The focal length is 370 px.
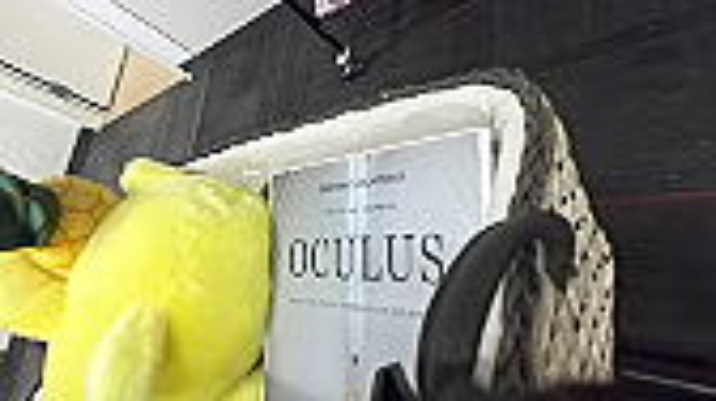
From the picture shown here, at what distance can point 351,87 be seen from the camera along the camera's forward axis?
1.236 meters

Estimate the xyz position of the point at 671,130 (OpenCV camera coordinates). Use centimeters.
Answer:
(58.2, -13.3, 66.4)

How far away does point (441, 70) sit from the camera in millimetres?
1026

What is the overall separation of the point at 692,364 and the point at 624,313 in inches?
4.15

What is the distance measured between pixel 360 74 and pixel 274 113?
1.390 ft

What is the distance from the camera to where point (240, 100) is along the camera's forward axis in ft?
5.494

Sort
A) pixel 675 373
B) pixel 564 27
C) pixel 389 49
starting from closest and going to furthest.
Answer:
pixel 675 373
pixel 564 27
pixel 389 49

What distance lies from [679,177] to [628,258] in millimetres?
164

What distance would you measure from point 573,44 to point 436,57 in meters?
0.343

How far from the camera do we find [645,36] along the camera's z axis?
0.731 m

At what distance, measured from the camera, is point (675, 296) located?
601mm

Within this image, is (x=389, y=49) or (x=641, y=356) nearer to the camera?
(x=641, y=356)

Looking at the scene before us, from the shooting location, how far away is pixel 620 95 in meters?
0.732

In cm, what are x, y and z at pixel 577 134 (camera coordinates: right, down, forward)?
(47.3, -14.3, 76.2)

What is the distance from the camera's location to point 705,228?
60.1cm

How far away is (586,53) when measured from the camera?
2.606ft

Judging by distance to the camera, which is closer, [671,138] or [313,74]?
[671,138]
